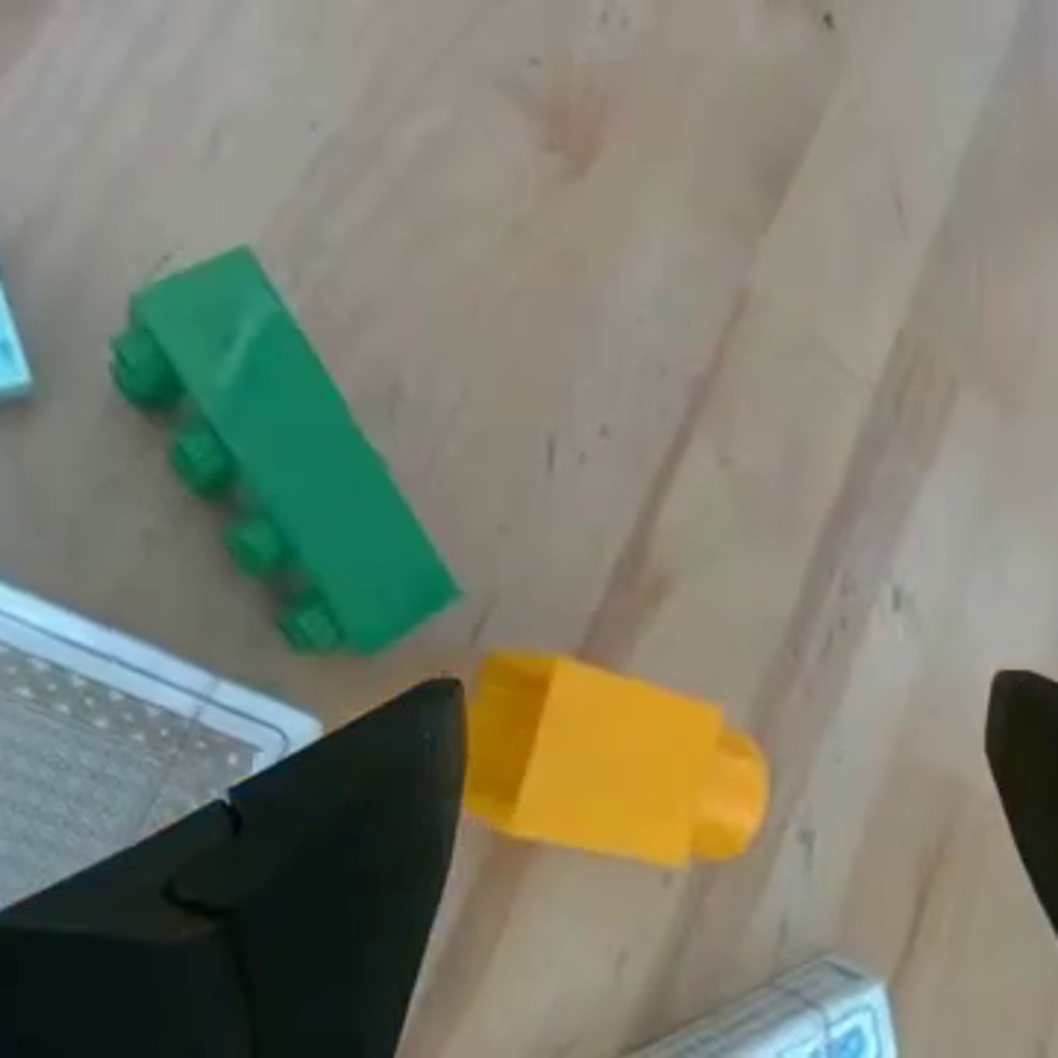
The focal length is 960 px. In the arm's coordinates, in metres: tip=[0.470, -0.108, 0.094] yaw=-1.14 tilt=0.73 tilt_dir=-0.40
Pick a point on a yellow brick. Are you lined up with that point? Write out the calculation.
Yellow brick: pixel (606, 762)
Spot straight below the gripper: (432, 683)
Gap right in the picture ≈ 0.020 m
Gap up in the picture ≈ -0.014 m
Picture right, in the arm's axes = (cos(yaw), sin(yaw)) = (cos(-1.14), sin(-1.14)) = (0.418, -0.909)
Picture up, in the arm's axes = (-sin(yaw), cos(yaw)) = (0.909, 0.418)
Move = gap right * picture right + gap up * picture up = 0.020 * (0.418, -0.909) + (-0.014) * (0.909, 0.418) = (-0.004, -0.024) m
Target = tip + move = (0.470, -0.108) + (-0.004, -0.024) = (0.466, -0.132) m
Distance to move = sqrt((-0.004)^2 + (-0.024)^2) = 0.024 m
Lined up (within 0.02 m)? 0.024 >= 0.02, so no
